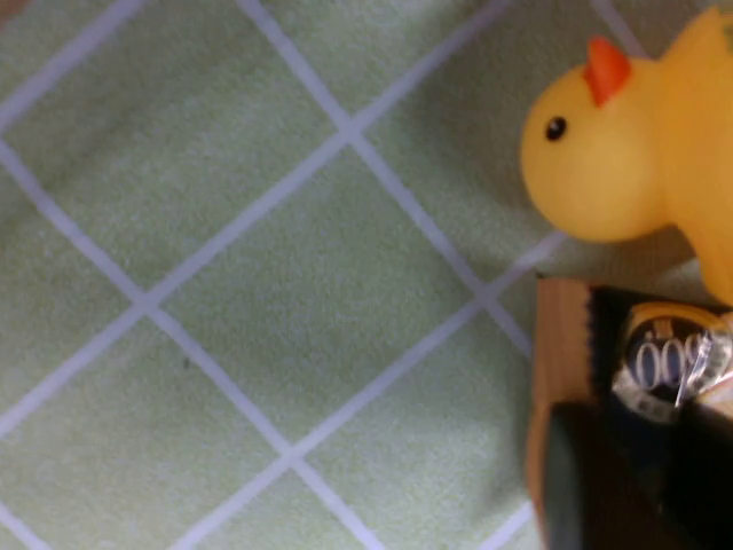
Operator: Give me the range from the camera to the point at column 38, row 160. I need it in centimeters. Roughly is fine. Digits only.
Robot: 13
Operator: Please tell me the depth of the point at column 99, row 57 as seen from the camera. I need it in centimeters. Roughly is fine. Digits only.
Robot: 12
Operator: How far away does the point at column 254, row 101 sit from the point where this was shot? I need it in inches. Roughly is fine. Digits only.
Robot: 5
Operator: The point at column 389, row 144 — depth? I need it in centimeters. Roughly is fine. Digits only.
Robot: 13
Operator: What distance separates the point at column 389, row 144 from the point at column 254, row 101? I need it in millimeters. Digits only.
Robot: 26
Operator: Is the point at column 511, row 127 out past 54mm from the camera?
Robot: yes
